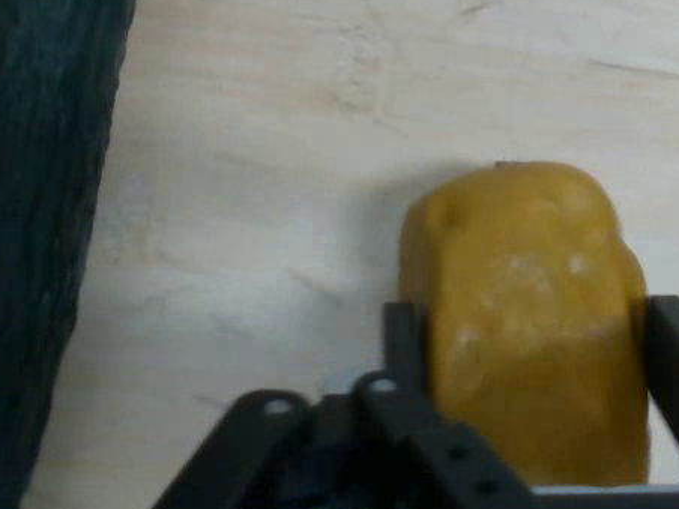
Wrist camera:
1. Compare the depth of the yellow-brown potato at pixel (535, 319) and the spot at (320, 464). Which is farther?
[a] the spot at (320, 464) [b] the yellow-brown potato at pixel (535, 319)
[b] the yellow-brown potato at pixel (535, 319)
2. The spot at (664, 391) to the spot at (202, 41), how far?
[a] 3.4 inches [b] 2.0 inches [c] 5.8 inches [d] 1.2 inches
[c] 5.8 inches
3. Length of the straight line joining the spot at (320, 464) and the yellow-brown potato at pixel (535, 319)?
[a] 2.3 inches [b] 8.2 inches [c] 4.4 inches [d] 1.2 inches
[a] 2.3 inches
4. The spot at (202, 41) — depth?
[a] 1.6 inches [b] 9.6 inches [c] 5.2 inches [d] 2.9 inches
[b] 9.6 inches
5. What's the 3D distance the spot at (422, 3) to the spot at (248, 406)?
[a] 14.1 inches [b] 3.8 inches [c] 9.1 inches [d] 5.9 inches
[d] 5.9 inches
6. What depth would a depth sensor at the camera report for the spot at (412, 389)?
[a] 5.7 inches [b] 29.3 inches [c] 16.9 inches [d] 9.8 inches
[a] 5.7 inches
